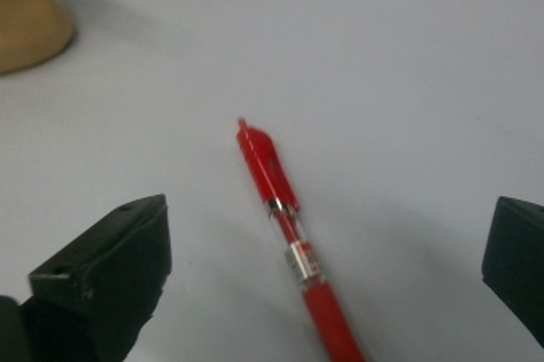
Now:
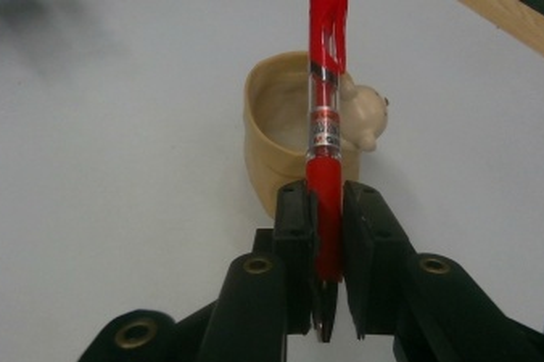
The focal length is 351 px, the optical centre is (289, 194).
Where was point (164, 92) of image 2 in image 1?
out of view
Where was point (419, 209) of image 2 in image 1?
[157, 22]
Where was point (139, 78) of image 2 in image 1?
out of view
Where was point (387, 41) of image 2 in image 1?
out of view
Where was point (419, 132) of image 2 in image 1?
out of view
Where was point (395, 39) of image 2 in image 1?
out of view
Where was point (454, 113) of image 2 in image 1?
out of view
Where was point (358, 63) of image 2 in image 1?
out of view
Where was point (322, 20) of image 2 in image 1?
moved
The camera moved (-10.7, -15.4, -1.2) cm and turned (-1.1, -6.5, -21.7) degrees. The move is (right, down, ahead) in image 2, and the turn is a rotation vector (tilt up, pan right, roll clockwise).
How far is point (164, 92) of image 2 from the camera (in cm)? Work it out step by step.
In image 1: out of view, so can't triangulate
Estimated depth ≈ 29.2 cm
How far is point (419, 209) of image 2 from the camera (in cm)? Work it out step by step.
In image 1: (157, 22)
Lens distortion: small
With the camera's turn undone = (157, 22) rotated by (1.1, 6.5, 21.7) degrees = (271, -11)
Shift in y = -11 - 209 = -220 px
Pixels from centre = -11 - 194 = -205 px
Depth = (focal length * move down - pixels from centre * move ahead) / shift = (351 * (-15.4) - (-205) * (-1.2)) / (-220) = (-5405.4 - 246) / (-220) = -5651.4 / (-220) = 25.7 cm
